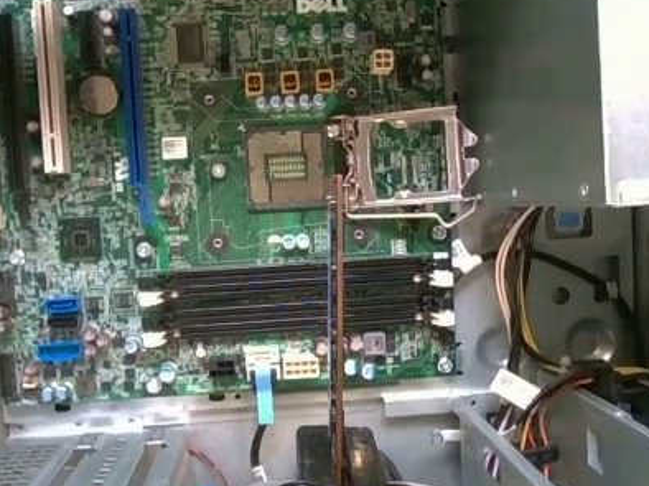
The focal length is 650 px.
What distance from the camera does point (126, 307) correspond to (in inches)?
13.26

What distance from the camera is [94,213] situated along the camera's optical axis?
1.094ft

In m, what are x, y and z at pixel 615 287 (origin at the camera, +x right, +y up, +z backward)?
(0.162, -0.025, -0.372)

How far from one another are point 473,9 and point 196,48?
0.139 metres

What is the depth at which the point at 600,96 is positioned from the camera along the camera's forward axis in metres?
0.212

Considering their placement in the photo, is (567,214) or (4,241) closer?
(4,241)

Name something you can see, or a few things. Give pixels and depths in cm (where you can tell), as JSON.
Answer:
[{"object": "ram", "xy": [336, 322]}, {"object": "motherboard", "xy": [208, 74], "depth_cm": 33.5}]

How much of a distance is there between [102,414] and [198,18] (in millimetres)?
217

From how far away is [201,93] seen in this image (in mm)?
335

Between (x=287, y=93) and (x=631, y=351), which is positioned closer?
(x=287, y=93)

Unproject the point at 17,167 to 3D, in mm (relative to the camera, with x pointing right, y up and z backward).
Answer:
(-156, 39, -321)

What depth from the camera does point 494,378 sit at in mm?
339

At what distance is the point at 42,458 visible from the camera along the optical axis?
0.310m

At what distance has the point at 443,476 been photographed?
0.372 m

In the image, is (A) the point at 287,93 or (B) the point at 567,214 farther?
(B) the point at 567,214

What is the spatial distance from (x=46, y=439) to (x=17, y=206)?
4.89 inches

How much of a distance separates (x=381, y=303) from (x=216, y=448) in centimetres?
12.4

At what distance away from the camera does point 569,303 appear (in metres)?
0.373
